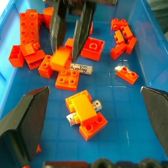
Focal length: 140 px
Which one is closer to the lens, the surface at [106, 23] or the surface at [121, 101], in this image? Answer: It looks like the surface at [121, 101] is nearer.
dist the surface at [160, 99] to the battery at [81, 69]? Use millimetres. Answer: Around 144 millimeters.
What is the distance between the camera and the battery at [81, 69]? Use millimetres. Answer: Maybe 211 millimeters.
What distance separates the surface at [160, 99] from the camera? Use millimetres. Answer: Its depth is about 78 millimeters.
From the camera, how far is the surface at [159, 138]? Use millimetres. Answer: Depth: 79 millimeters.
